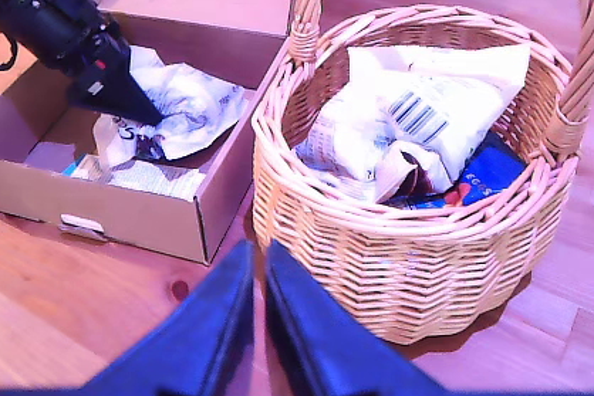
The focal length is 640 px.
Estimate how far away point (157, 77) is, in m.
0.526
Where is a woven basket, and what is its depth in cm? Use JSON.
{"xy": [414, 271], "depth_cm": 33.3}
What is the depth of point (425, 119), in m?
0.370
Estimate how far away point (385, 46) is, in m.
0.465
